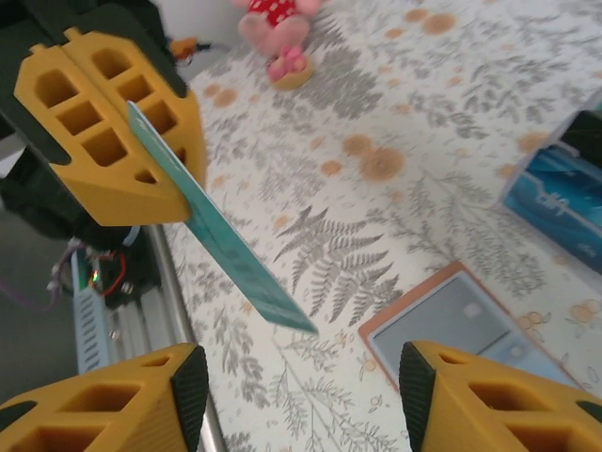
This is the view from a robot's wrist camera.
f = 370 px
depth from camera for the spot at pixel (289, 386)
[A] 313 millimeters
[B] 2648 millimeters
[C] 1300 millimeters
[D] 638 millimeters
[A] 313 millimeters

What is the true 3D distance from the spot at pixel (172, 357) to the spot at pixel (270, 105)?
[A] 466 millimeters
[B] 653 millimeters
[A] 466 millimeters

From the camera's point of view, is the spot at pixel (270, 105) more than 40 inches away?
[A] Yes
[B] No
[B] No

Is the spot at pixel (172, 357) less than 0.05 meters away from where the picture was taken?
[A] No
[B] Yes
[A] No

